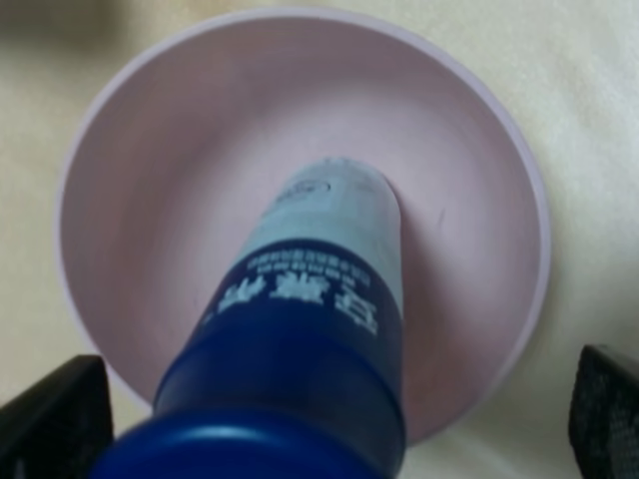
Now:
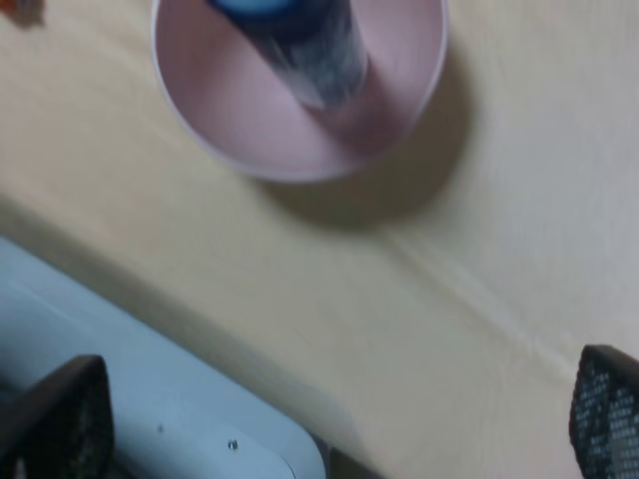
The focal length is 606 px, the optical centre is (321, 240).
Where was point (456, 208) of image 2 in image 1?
[516, 388]
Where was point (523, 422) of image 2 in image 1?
out of view
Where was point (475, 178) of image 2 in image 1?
[545, 352]
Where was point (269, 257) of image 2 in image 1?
hidden
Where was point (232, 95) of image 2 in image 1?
[192, 252]
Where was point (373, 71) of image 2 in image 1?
[405, 216]
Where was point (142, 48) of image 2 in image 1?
[45, 164]
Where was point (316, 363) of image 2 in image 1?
out of view
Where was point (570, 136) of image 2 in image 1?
out of view
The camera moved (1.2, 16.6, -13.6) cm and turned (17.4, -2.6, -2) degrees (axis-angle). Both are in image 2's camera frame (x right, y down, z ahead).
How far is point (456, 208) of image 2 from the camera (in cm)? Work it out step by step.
Same point in image 1: (516, 388)
Lens distortion: small
Without the rotation = (516, 388) rotated by (-17.4, 2.6, 2) degrees = (567, 620)
Disparity in y = 620 − 208 = 412 px
Pixels from centre = 620 − 240 = 380 px
Depth = (focal length × move down − pixels from centre × move ahead) / disparity = (606 × 16.6 − 380 × (-13.6)) / 412 = (10059.6 − (-5168)) / 412 = 15227.6 / 412 = 37.0 cm
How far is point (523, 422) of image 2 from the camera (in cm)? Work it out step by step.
Same point in image 1: out of view, so can't triangulate
Estimated depth ≈ 36.9 cm
